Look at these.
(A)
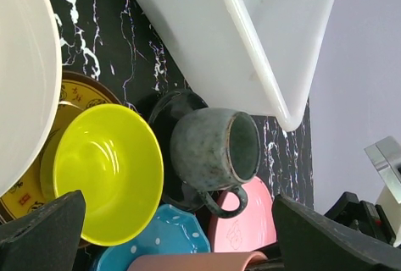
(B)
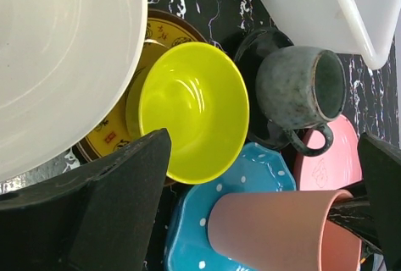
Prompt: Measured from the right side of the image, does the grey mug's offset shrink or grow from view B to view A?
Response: Grow

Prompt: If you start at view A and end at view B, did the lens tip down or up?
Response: Down

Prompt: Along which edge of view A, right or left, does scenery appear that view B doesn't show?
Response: Right

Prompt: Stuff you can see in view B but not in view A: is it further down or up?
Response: Down

